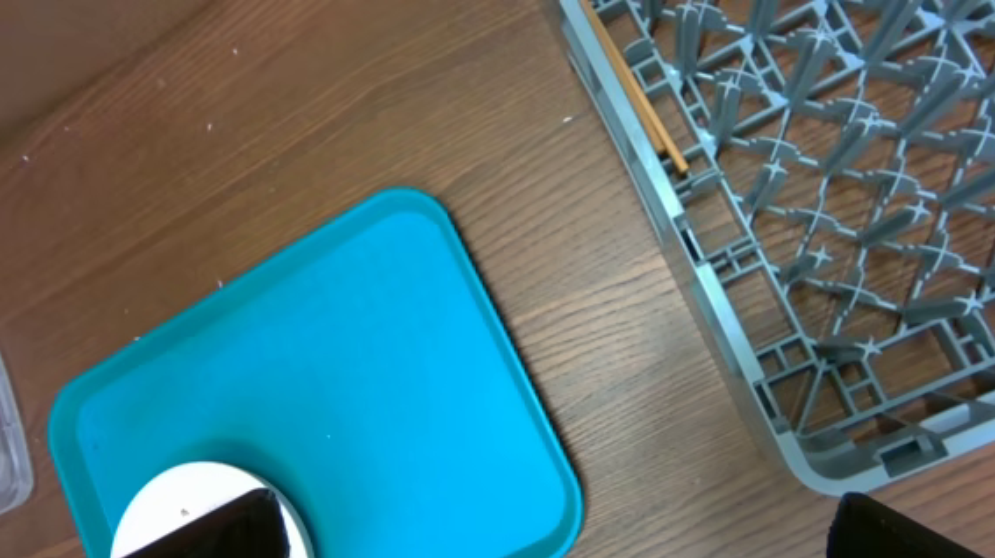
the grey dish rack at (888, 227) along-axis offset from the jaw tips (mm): 254
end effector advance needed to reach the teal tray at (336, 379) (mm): 317
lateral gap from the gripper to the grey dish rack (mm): 195 to the right
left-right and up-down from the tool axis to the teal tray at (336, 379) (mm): 177 to the left, 165 down
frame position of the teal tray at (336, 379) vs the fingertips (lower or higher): higher
